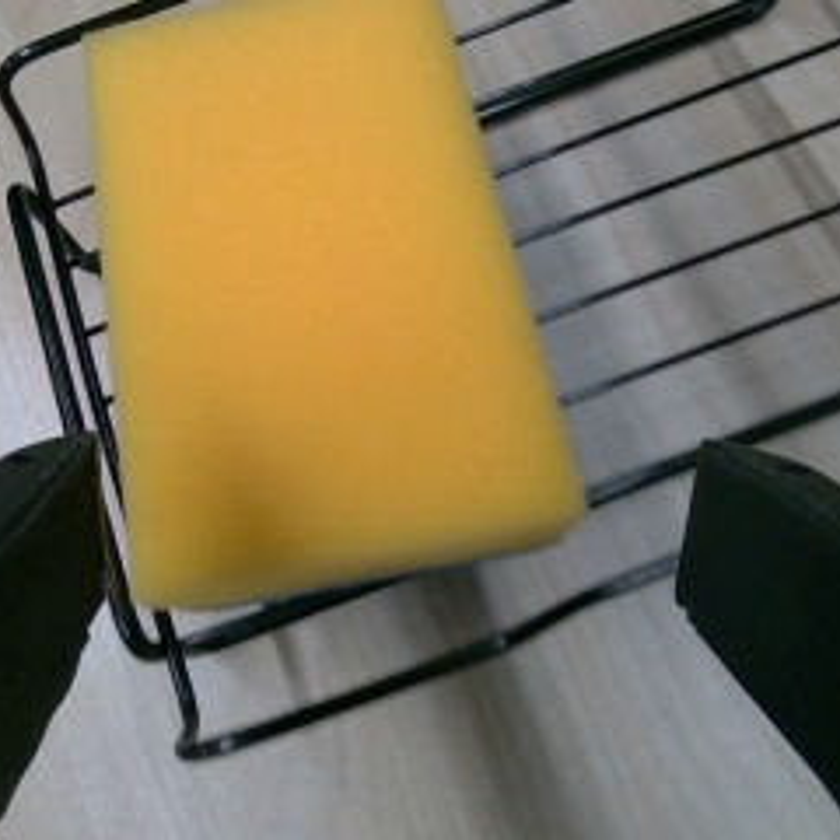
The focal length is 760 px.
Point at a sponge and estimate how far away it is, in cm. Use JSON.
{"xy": [320, 299], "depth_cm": 12.6}
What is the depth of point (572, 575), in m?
0.170
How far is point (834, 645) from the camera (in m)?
0.071
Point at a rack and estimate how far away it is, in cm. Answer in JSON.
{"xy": [764, 225], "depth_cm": 18.6}
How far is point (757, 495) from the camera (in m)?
0.081
